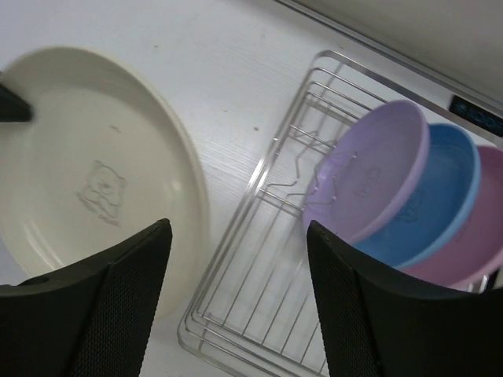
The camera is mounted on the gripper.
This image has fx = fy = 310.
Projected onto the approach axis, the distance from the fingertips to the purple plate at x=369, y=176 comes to 6.6in.
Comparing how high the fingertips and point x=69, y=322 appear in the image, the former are higher.
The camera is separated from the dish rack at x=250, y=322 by 17.4in.
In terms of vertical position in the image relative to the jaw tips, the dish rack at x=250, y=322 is further down.
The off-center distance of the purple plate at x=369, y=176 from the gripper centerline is 5.8in right.
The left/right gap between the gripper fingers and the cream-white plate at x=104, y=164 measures 4.1in left.
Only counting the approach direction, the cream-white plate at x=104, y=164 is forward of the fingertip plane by 3.0in.
